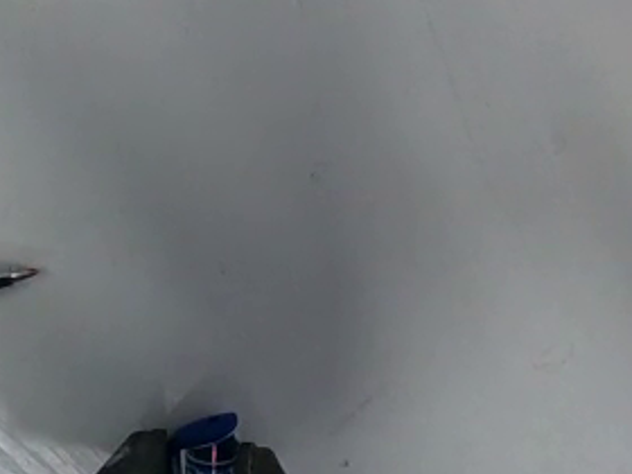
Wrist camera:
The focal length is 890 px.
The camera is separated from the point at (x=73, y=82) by 12 cm.
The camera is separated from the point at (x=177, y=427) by 15 cm.
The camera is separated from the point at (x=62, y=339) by 14 cm.
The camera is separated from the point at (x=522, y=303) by 15 cm.
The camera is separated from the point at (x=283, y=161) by 14 cm.
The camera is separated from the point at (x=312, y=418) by 15 cm.
